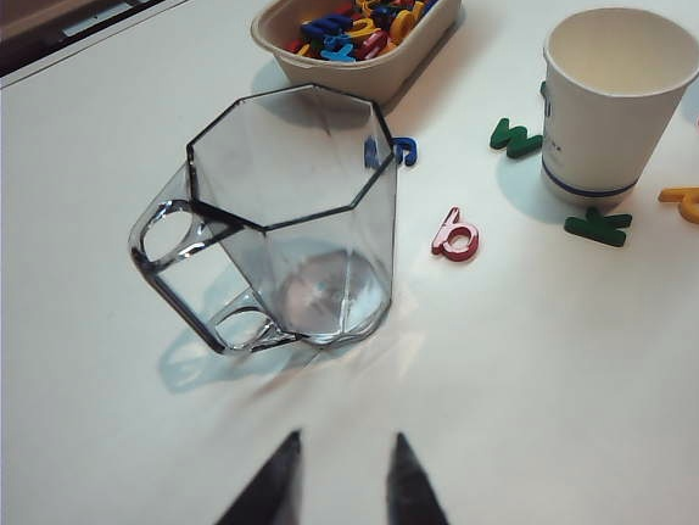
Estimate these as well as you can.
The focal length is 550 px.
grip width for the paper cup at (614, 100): 6.6 centimetres
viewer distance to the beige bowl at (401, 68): 36.3 centimetres
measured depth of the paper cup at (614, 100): 24.7 centimetres
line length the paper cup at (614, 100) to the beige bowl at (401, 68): 15.7 centimetres
